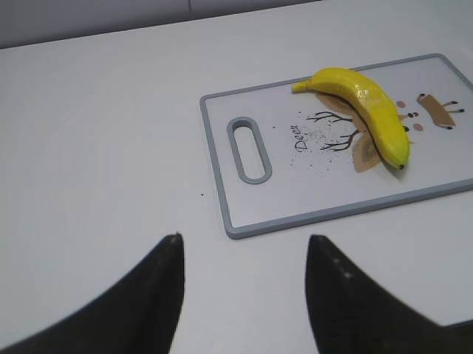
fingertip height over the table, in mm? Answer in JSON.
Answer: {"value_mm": 226}
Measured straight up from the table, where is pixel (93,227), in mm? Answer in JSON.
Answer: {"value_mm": 0}
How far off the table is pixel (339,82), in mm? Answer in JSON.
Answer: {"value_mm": 32}
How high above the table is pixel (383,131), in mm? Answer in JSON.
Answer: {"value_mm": 33}
